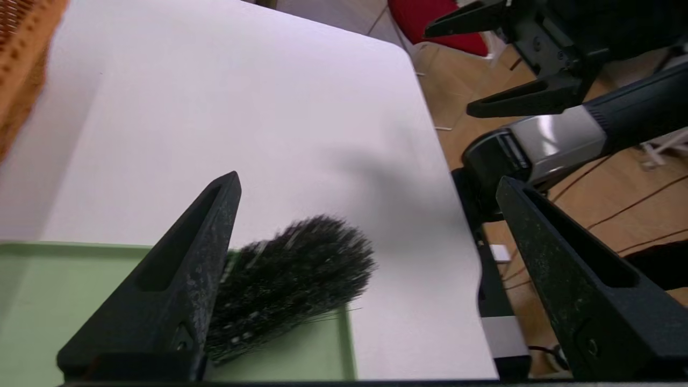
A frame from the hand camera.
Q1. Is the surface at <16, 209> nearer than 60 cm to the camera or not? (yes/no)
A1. Yes.

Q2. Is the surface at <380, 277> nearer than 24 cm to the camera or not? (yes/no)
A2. No.

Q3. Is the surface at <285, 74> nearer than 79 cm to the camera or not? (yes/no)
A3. Yes.

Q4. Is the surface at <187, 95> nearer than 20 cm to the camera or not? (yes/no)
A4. No.

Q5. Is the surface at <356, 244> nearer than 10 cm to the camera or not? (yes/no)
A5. No.

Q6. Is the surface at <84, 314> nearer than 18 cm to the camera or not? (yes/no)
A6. No.

